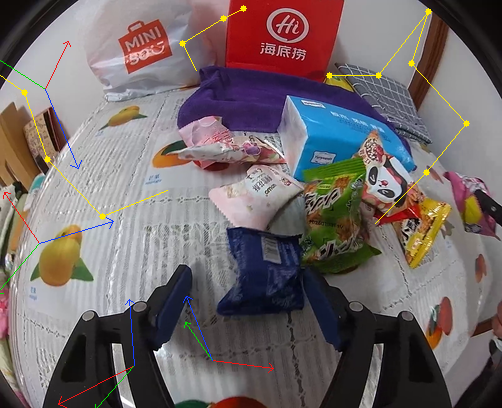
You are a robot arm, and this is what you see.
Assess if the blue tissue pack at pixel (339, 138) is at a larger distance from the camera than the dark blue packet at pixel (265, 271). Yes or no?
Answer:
yes
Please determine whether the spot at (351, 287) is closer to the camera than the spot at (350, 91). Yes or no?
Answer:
yes
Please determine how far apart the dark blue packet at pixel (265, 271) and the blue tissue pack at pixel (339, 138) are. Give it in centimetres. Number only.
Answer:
12.7
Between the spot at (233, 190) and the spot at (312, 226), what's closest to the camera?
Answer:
spot at (312, 226)
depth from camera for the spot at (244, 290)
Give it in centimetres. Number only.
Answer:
9.5
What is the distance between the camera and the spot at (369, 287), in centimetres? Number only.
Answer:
12.5
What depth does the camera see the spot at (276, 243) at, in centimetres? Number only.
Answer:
12.1
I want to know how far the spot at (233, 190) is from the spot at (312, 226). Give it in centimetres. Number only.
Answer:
6.4
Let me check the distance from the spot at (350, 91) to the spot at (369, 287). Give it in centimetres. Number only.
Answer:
43.7
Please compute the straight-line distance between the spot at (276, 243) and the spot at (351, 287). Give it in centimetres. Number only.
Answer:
7.1
